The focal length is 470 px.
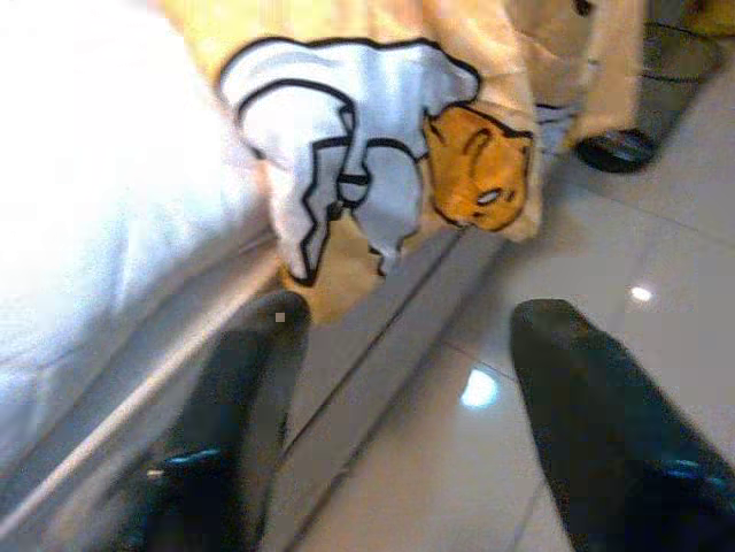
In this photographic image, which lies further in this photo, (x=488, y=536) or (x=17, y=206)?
(x=488, y=536)

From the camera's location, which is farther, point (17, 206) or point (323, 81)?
point (323, 81)

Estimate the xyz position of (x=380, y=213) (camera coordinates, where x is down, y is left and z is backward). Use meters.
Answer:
(-0.044, -0.007, -0.328)

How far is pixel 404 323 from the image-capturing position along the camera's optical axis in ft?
1.86

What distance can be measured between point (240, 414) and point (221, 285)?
20.9cm

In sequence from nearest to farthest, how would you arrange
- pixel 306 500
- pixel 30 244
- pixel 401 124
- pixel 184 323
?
pixel 30 244
pixel 184 323
pixel 401 124
pixel 306 500

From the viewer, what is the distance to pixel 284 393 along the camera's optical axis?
0.08 meters

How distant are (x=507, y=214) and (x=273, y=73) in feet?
0.81

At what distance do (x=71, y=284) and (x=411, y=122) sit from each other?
0.24 metres

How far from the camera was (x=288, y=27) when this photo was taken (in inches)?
10.69

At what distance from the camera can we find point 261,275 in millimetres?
277

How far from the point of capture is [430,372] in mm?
790

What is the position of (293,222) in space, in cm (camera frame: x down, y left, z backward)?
(-3.0, 4.3, -26.5)

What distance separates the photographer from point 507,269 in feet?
2.96

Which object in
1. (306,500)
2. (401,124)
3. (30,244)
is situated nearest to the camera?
(30,244)

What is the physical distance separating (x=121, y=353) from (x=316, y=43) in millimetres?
204

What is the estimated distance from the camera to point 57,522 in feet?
0.71

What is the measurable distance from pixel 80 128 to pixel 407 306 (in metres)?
0.39

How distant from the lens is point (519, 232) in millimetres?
442

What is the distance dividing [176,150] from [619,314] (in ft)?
2.76

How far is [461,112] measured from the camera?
0.39 meters

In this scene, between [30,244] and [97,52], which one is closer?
[30,244]

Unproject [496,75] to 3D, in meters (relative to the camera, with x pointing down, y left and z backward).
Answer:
(-0.154, -0.097, -0.359)
